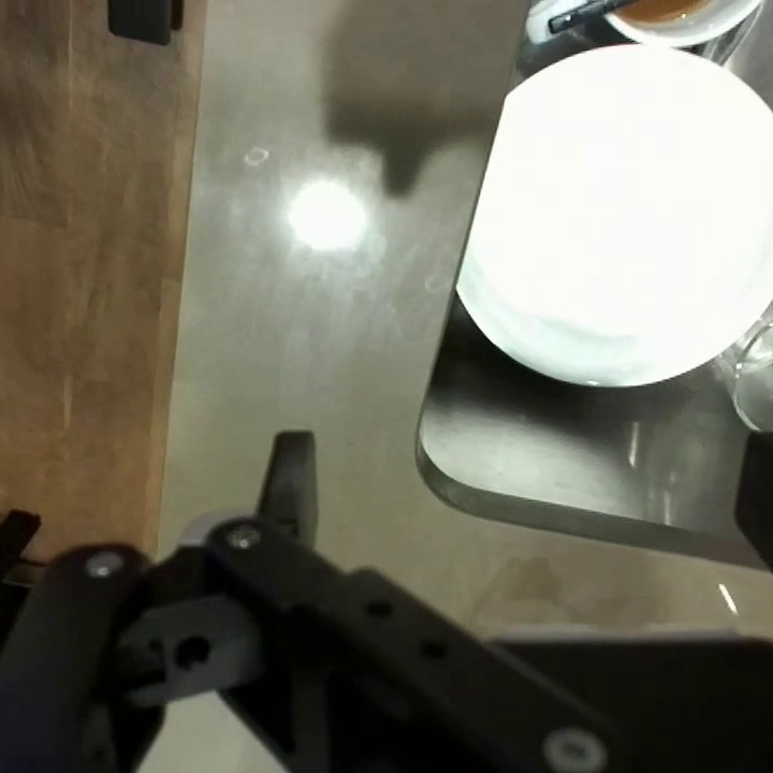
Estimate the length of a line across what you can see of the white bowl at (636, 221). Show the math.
True span ≈ 15.8 cm
Edge pixels: (593, 385), (681, 53)
Span in the image = √((681 - 593)² + (385 - 53)²) = 343 px
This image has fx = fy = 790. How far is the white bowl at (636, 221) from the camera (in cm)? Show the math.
Distance = focal length · true span / span in the image = 790 · 15.8 / 343 = 36.4 cm
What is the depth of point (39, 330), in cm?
126.9
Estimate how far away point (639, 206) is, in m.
0.39
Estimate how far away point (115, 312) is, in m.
1.25
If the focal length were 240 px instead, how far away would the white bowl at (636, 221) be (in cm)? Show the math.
Distance = focal length · true span / span in the image = 240 · 15.8 / 343 = 11.1 cm
